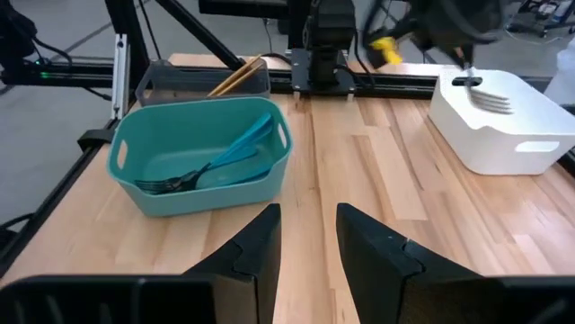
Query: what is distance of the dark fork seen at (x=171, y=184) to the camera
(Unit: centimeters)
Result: 38.2 cm
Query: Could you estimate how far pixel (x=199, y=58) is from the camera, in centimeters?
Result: 70.4 cm
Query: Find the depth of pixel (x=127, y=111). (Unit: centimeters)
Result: 52.0 cm
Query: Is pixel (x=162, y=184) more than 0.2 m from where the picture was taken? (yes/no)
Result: Yes
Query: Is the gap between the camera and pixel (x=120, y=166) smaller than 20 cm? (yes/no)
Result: No
